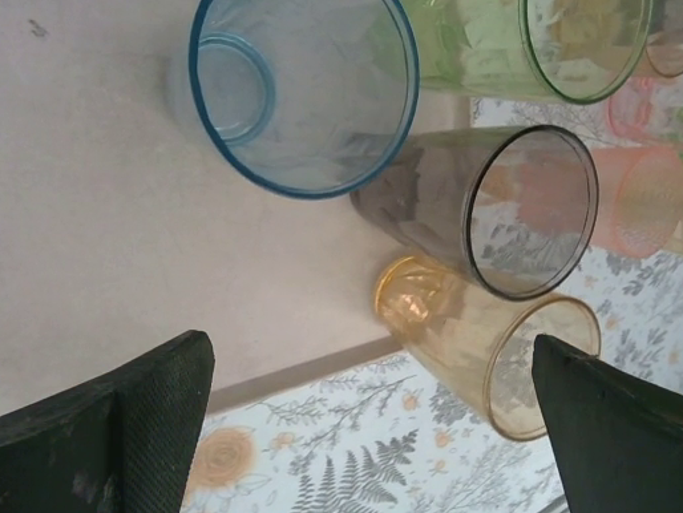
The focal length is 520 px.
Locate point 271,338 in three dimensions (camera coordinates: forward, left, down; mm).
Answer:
(349, 46, 55)

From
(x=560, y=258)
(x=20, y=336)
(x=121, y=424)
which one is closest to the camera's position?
(x=121, y=424)

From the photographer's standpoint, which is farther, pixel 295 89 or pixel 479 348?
pixel 295 89

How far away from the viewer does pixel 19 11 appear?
0.25m

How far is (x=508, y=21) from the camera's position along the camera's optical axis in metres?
0.22

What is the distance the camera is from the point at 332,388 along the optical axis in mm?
384

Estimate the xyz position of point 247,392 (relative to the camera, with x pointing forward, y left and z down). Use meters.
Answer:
(0.351, 0.063, 0.092)

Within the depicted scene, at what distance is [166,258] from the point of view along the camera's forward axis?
12.12 inches

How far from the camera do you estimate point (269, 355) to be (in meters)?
0.35

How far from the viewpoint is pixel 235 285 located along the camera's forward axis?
330 millimetres

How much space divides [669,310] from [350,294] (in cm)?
40.6

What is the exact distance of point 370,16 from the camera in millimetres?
194

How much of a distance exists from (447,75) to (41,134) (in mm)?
210

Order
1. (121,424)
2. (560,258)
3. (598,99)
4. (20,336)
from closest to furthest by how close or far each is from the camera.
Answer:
(121,424) < (598,99) < (560,258) < (20,336)

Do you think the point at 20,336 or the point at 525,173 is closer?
the point at 525,173

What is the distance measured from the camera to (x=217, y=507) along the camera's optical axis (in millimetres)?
364

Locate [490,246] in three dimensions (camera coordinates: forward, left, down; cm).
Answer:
(25.1, -7.3, -0.5)

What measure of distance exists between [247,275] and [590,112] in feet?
1.04

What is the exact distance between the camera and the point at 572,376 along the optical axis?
0.11 metres

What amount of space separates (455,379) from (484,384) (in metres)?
0.03

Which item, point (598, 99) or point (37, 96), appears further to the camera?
point (37, 96)

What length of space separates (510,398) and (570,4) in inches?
7.60

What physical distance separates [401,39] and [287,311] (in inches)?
8.08
